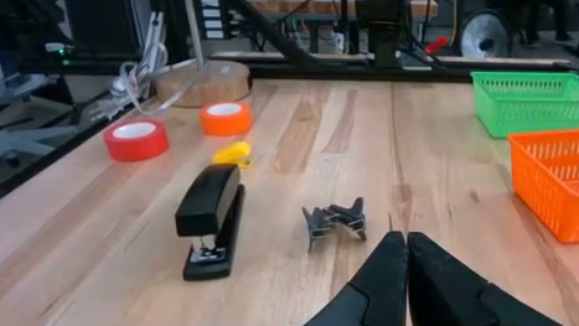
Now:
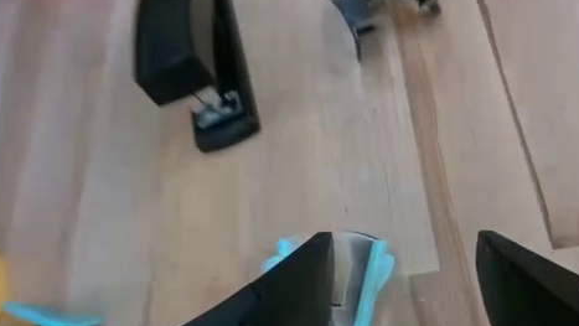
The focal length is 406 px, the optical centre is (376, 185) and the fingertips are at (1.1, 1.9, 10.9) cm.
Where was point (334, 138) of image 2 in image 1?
[276, 289]
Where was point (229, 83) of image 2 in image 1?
[223, 243]
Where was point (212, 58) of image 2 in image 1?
[222, 222]
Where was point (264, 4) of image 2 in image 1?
[262, 210]
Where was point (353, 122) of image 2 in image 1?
[293, 283]
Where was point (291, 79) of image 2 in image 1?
[262, 252]
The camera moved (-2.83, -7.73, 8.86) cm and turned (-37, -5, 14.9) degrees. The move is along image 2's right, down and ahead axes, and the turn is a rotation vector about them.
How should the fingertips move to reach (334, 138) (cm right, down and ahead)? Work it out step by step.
In image 1: (276, 289)
Lens distortion: small
With the camera's turn undone = (276, 289) rotated by (37, 5, -14.9) degrees = (306, 38)
Disparity in y = 38 - 138 = -100 px
Pixels from centre = 38 - 185 = -147 px
Depth = (focal length * move down - pixels from centre * move ahead) / disparity = (406 * (-7.73) - (-147) * 8.86) / (-100) = (-3138.38 - (-1302.42)) / (-100) = -1835.96 / (-100) = 18.4 cm
Right of the camera = (x - centre x) * depth / focal length = (334 - 376) * 18.4 / 406 = -1.9 cm
Down from the camera = (y - centre y) * depth / focal length = (138 - 185) * 18.4 / 406 = -2.1 cm
Offset = (right, down, depth) - fingertips = (-1.9, -2.1, 18.4) - (1.1, 1.9, 10.9) = (-3.0, -4.0, 7.5) cm
Would the fingertips close on that exact spot? no
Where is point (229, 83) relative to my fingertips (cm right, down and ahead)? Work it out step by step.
In image 1: (223, 243)
Lens distortion: small
With the camera's turn undone = (223, 243) rotated by (37, 5, -14.9) degrees = (235, 6)
Disparity in y = 6 - 83 = -77 px
Pixels from centre = 6 - 185 = -179 px
Depth = (focal length * move down - pixels from centre * move ahead) / disparity = (406 * (-7.73) - (-179) * 8.86) / (-77) = (-3138.38 - (-1585.94)) / (-77) = -1552.44 / (-77) = 20.2 cm
Right of the camera = (x - centre x) * depth / focal length = (229 - 376) * 20.2 / 406 = -7.3 cm
Down from the camera = (y - centre y) * depth / focal length = (83 - 185) * 20.2 / 406 = -5.1 cm
Offset = (right, down, depth) - fingertips = (-7.3, -5.1, 20.2) - (1.1, 1.9, 10.9) = (-8.4, -7.0, 9.3) cm
Would the fingertips close on that exact spot? no
